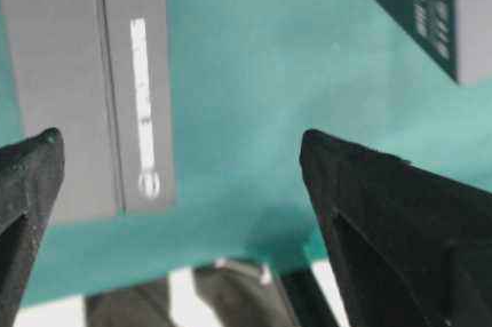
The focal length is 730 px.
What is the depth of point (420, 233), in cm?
10.1
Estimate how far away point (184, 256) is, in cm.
41.7
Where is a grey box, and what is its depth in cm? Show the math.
Pixel: (88, 22)
Opposite edges: (8, 38), (168, 29)
Span in the image = √((168 - 8)² + (38 - 29)²) = 160 px
Actual span ≈ 5.2 cm
Distance from the camera = focal length × actual span / span in the image = 730 × 5.2 / 160 = 23.7 cm
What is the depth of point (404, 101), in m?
0.400
